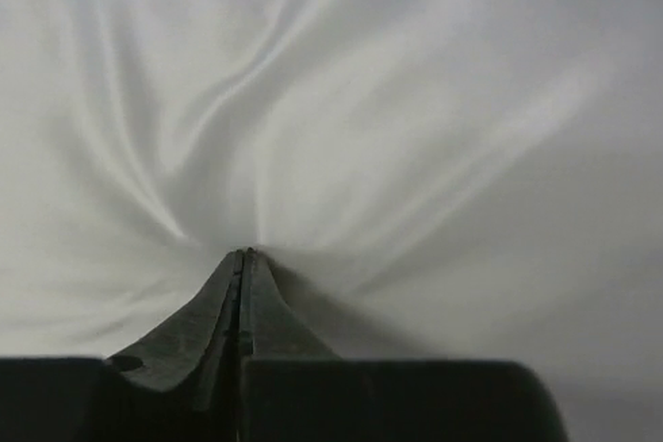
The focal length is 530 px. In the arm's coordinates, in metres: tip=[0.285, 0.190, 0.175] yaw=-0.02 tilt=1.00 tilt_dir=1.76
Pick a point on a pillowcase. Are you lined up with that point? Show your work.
Pillowcase: at (255, 81)
Where the gripper would land if it went straight down: (258, 264)
Error right in the picture: about 0.000 m
Error up in the picture: about 0.057 m
Picture right, in the arm's axes = (cos(yaw), sin(yaw)) = (cos(-0.02), sin(-0.02)) = (1.000, -0.020)
Picture up, in the arm's axes = (-sin(yaw), cos(yaw)) = (0.020, 1.000)
Move = error right * picture right + error up * picture up = 0.000 * (1.000, -0.020) + 0.057 * (0.020, 1.000) = (0.001, 0.057) m
Goal = tip + move = (0.285, 0.190) + (0.001, 0.057) = (0.286, 0.247) m
Length of the move = sqrt(0.001^2 + 0.057^2) = 0.057 m
Lined up (within 0.02 m)? 0.057 >= 0.02, so no
